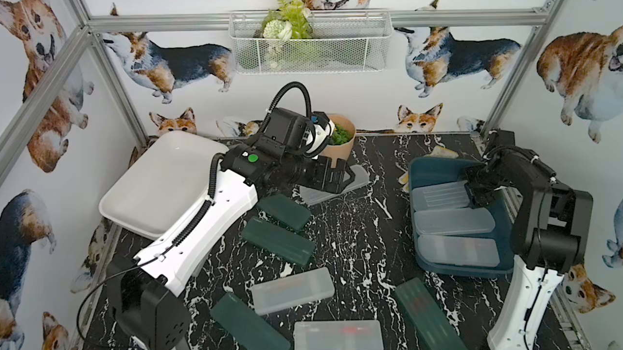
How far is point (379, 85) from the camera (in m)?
1.14
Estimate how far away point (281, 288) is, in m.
0.90
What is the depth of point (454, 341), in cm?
81.2
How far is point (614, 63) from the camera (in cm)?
78.9
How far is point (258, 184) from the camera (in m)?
0.54
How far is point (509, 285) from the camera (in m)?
0.65
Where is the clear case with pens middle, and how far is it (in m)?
(272, 294), 0.887 m
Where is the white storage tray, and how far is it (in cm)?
(140, 197), 109.0 cm
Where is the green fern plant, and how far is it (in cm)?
(289, 20), 83.9 cm
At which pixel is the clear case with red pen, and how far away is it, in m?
(339, 337), 0.824 m
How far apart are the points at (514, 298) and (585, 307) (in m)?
0.41
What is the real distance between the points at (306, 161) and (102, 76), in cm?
72.6
